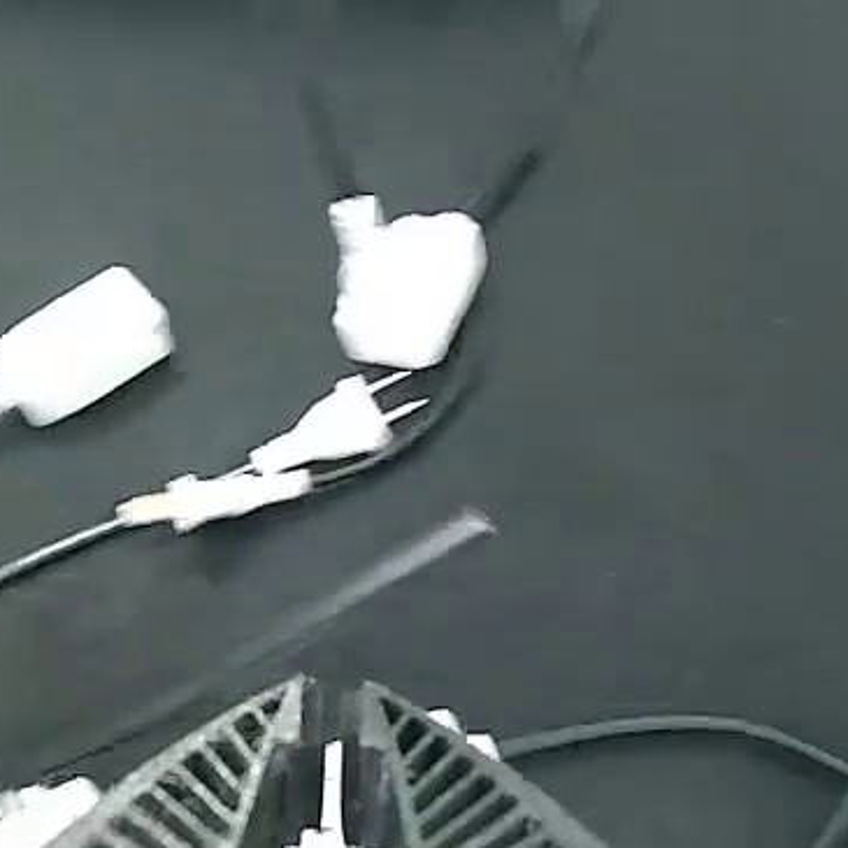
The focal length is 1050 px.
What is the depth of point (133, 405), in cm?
33.2
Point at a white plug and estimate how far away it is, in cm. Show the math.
Location: (94, 338)
Edge pixels: (44, 308), (100, 396)
Apparent size = √((100 − 44)² + (396 − 308)²) = 104 px
Real size ≈ 3.1 cm
Depth = focal length × real size ÷ apparent size = 1050 × 3.1 ÷ 104 = 31.3 cm
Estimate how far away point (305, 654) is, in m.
0.292
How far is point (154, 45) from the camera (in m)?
0.397
